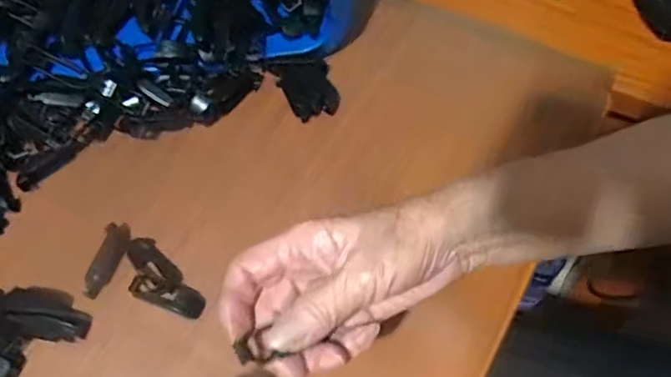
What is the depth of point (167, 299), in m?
0.42
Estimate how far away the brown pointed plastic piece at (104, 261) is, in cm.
43.4
